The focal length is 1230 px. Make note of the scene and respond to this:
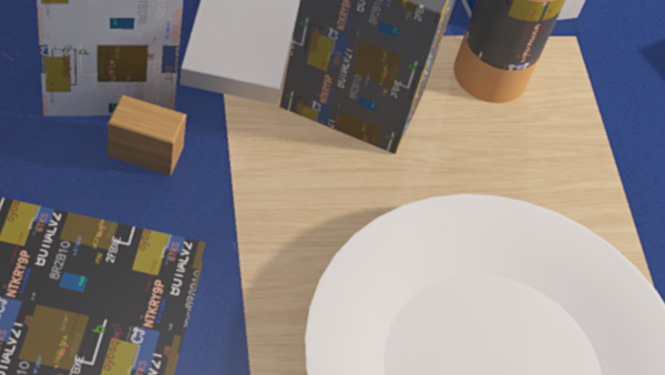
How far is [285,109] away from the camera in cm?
92.5

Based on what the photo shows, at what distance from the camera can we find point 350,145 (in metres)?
0.916

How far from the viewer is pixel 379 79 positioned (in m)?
0.861

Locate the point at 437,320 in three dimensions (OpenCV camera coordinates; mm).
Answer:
(71, 90, 839)

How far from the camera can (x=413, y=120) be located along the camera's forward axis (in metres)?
0.939

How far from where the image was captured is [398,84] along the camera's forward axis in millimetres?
858

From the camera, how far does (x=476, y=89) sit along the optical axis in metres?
0.954

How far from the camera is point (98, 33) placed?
82.2cm

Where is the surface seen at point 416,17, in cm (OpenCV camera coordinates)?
(5.4, -11.1, 80.2)

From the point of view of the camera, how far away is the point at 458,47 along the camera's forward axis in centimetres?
98.9

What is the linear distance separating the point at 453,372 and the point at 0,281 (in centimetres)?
30.0

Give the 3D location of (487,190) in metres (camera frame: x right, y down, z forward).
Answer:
(0.114, 0.002, 0.913)

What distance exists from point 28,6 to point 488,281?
409 millimetres

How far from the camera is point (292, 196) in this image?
0.882 m

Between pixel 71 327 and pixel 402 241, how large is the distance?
235 mm
